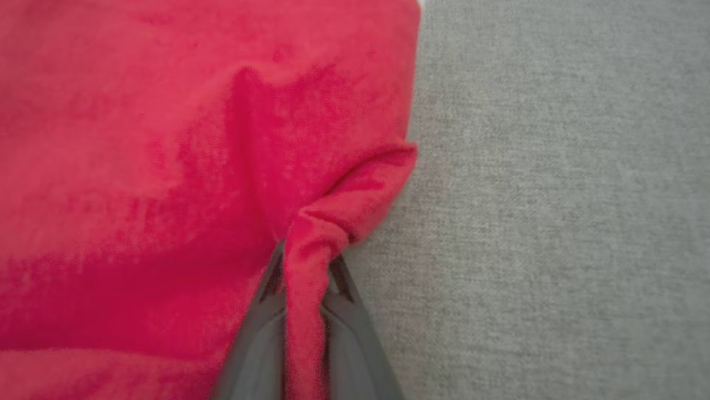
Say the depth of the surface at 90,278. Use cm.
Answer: about 8.5 cm
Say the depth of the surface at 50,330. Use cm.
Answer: about 8.2 cm
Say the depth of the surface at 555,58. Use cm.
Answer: about 14.2 cm
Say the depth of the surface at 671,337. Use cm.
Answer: about 9.1 cm
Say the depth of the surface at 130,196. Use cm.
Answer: about 9.4 cm
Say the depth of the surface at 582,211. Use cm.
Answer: about 10.9 cm
